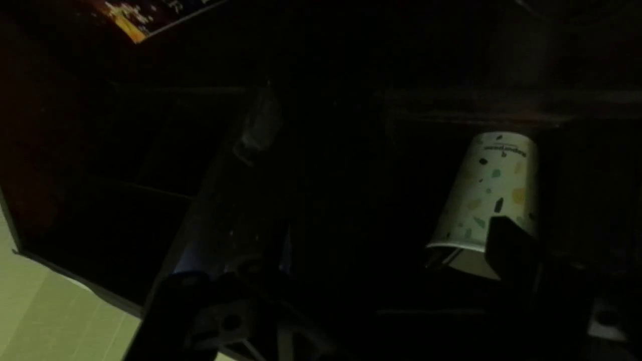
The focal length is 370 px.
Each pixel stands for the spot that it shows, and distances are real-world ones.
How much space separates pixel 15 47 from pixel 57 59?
4.4cm

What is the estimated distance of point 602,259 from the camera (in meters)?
0.23

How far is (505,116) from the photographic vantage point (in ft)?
1.00

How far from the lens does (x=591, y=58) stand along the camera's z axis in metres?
0.23

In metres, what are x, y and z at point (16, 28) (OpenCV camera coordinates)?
(-0.358, -0.180, 0.431)

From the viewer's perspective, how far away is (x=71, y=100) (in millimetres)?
490

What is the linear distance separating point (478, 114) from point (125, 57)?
39.1 centimetres

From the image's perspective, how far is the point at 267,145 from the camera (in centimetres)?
20.6

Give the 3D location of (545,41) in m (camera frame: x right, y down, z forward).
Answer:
(0.139, -0.088, 0.230)

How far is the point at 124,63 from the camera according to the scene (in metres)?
0.45

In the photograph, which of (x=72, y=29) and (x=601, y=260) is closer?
(x=601, y=260)

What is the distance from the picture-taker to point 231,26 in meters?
0.29

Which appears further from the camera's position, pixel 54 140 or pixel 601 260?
pixel 54 140

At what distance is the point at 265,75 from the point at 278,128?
0.03 m

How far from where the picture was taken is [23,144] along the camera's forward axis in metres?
0.45

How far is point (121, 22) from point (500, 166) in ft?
1.14

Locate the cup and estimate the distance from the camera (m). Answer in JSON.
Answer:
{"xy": [494, 193], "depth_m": 0.291}

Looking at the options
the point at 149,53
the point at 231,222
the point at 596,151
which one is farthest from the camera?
the point at 149,53
